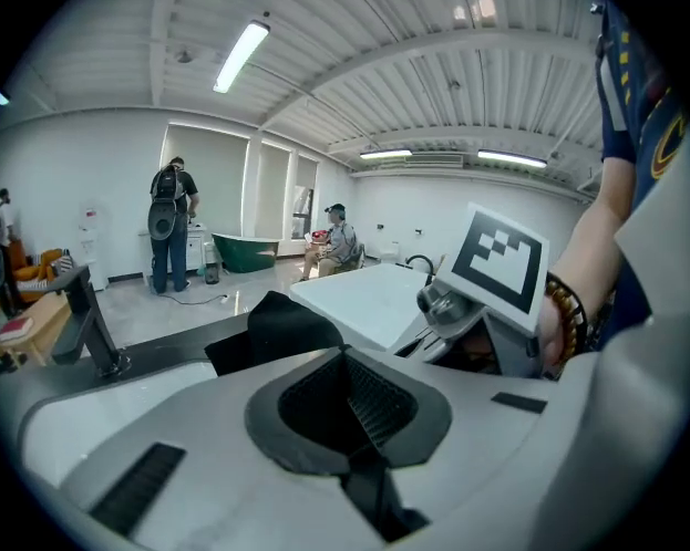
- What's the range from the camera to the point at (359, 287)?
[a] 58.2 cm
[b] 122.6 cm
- b
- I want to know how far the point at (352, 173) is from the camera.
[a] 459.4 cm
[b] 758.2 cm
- a
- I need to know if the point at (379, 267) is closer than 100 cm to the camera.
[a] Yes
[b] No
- b
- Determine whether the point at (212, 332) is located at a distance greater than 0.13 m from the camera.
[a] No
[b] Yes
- b
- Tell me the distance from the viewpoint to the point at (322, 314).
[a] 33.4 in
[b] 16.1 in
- a
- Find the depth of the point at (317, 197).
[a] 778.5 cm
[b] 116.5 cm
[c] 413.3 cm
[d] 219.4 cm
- c
